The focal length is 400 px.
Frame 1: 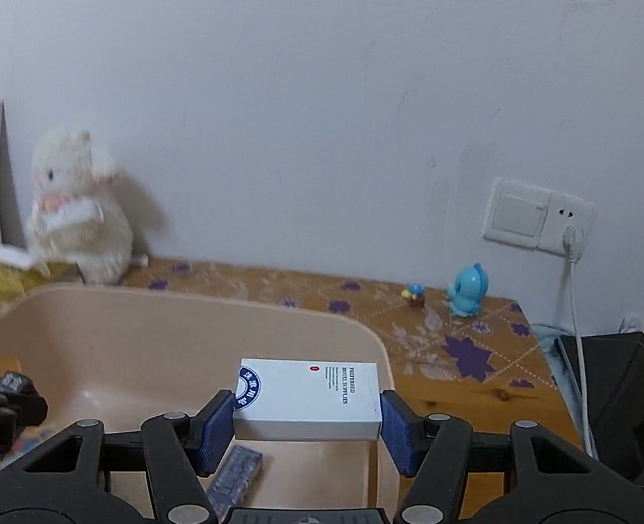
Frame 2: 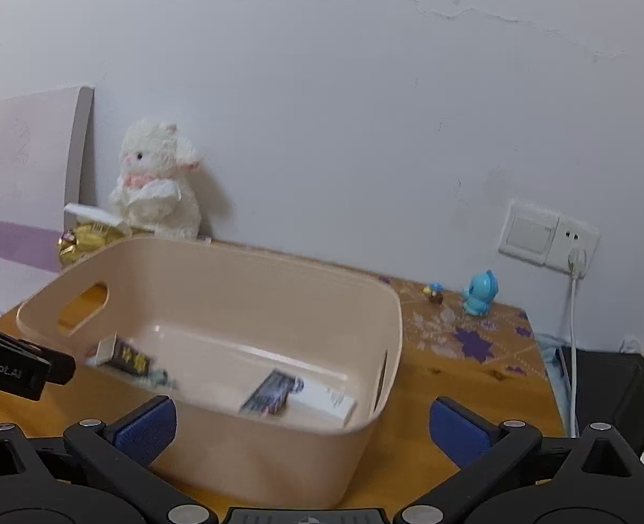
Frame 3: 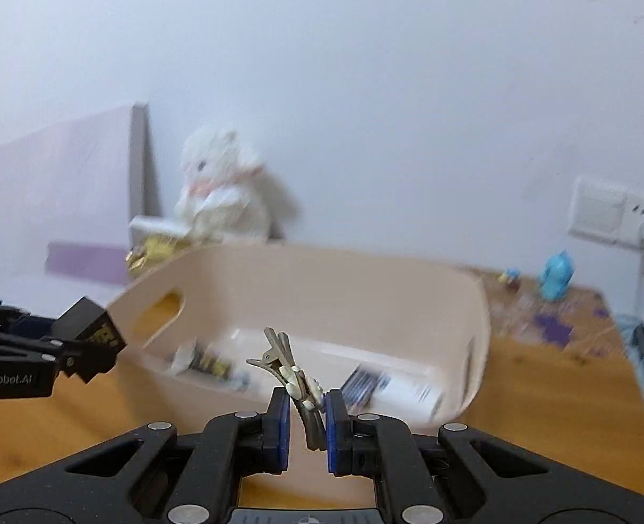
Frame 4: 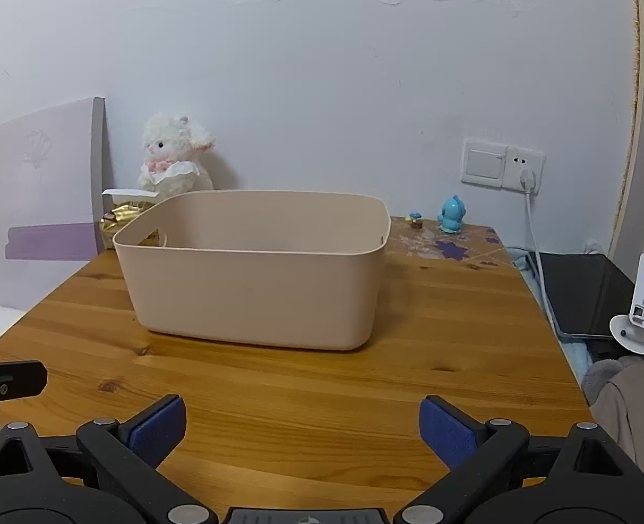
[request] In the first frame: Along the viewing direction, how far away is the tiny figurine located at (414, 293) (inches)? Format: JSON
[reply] {"value_in": 20}
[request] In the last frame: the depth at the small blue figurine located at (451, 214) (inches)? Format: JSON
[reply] {"value_in": 29}
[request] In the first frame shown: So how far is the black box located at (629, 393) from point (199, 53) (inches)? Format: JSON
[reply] {"value_in": 30}
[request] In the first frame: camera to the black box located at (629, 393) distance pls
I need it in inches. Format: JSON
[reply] {"value_in": 17}
